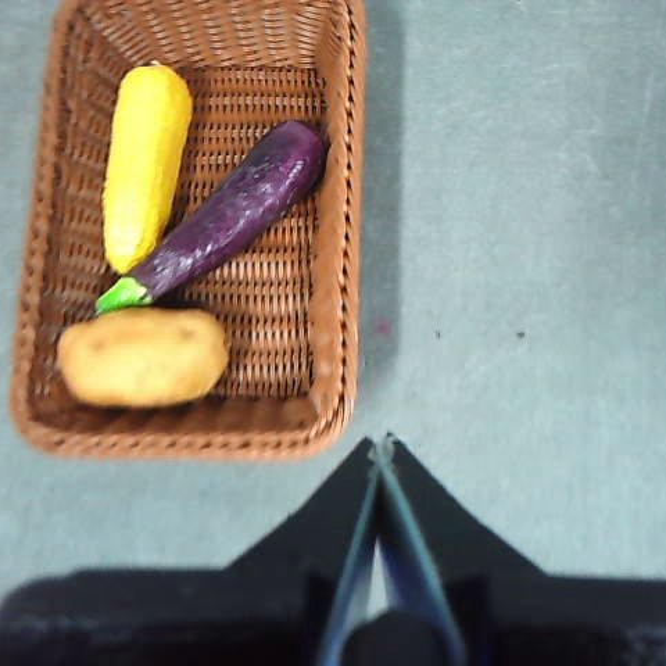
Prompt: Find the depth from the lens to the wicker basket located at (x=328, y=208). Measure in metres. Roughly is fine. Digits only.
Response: 0.38

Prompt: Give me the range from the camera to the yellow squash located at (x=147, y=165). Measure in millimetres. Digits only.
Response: 378

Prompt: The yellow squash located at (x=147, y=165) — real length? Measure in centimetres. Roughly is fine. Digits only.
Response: 13

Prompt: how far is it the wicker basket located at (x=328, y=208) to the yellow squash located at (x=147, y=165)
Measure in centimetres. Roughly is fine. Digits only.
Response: 11

